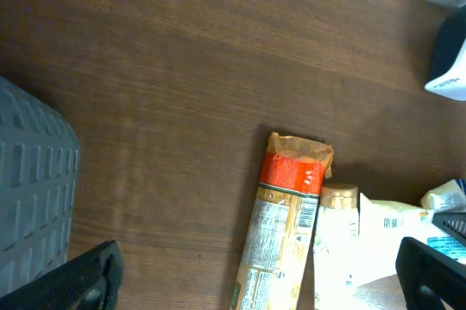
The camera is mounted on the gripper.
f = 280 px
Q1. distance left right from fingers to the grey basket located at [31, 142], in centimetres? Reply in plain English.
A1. 15.5 centimetres to the left.

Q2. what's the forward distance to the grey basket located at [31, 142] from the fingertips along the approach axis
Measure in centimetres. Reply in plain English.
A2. 10.1 centimetres more.

